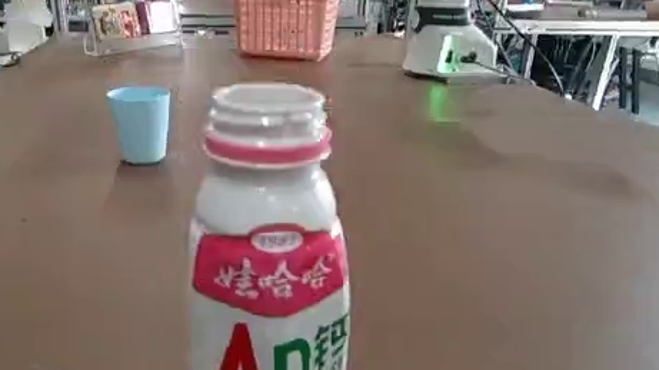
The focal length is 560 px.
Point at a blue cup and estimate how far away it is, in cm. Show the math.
Location: (139, 106)
Edges: (116, 125), (167, 125)
Size in the image = 167 − 116 = 51 px
Real size ≈ 6.1 cm
Distance = focal length × real size ÷ size in the image = 560 × 6.1 ÷ 51 = 67.0 cm
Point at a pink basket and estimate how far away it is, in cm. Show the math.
Location: (282, 23)
Edges: (236, 20), (334, 24)
Size in the image = √((334 − 236)² + (24 − 20)²) = 98 px
Real size ≈ 25.3 cm
Distance = focal length × real size ÷ size in the image = 560 × 25.3 ÷ 98 = 144.6 cm
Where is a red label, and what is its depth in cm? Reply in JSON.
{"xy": [278, 270], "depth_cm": 16.8}
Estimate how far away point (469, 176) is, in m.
0.674
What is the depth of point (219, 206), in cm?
17.1
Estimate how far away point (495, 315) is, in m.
0.410
